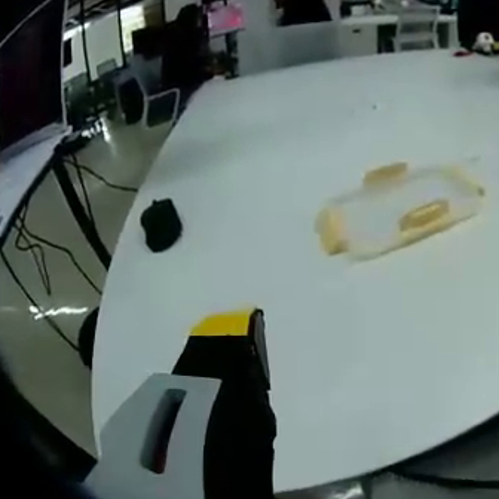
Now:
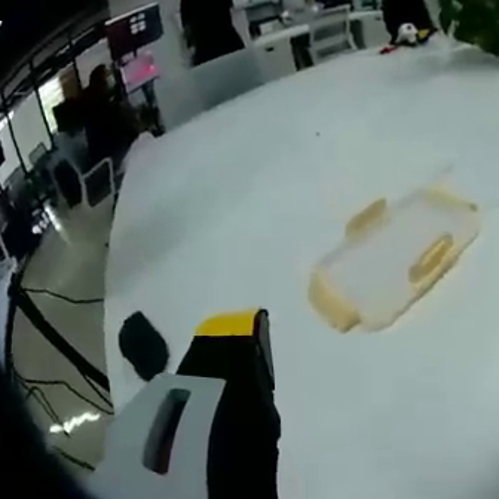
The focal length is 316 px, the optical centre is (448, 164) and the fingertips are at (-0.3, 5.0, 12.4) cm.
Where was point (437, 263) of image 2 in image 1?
[429, 221]
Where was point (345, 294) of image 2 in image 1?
[344, 228]
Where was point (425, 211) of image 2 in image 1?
[439, 184]
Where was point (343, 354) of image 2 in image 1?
[328, 274]
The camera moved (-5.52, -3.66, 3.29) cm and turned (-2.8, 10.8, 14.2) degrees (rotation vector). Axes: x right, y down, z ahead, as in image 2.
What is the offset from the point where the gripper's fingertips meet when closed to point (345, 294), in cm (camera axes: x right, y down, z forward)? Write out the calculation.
Same point in image 1: (344, 228)
Lens distortion: too large to triangulate
Depth ~ 27.5 cm
Right of the camera ~ -9.9 cm
Down from the camera ~ 12.5 cm
Offset = (right, down, depth) - fingertips = (-9.9, 12.5, 27.5) - (-0.3, 5.0, 12.4) = (-9.6, 7.5, 15.1) cm
Between the fingers? no
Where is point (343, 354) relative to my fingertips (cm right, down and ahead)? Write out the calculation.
Same point in image 1: (328, 274)
Lens distortion: too large to triangulate
Depth ~ 22.1 cm
Right of the camera ~ -8.9 cm
Down from the camera ~ 16.0 cm
Offset = (right, down, depth) - fingertips = (-8.9, 16.0, 22.1) - (-0.3, 5.0, 12.4) = (-8.6, 11.0, 9.7) cm
Between the fingers? no
